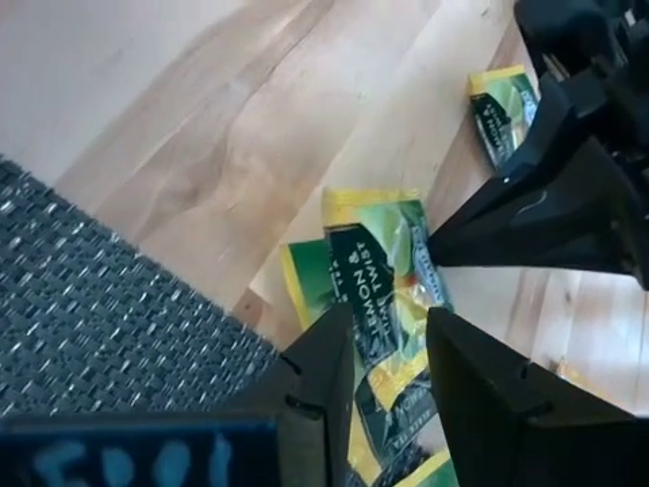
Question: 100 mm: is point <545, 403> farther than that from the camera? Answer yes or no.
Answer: No

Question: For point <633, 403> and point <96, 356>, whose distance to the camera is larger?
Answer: Point <633, 403> is more distant.

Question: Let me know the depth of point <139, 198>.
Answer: 121 mm from the camera.

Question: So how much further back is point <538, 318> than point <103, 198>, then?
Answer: 109 mm.

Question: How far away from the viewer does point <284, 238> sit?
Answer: Its depth is about 145 mm.

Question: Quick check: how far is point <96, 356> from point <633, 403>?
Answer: Around 318 mm, point to point.

